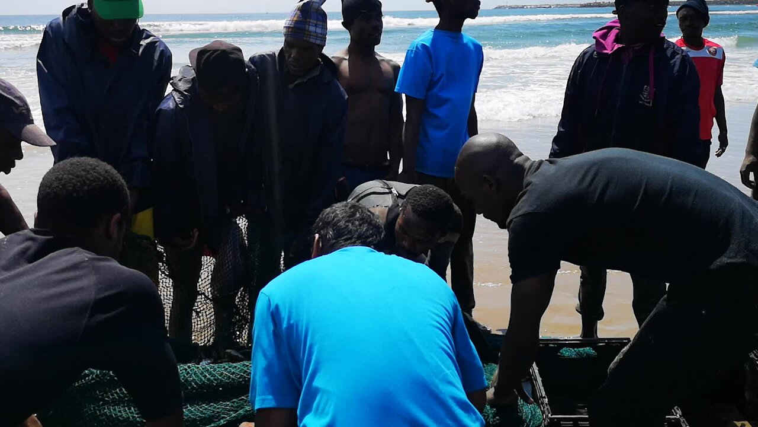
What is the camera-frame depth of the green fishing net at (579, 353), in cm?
345.5
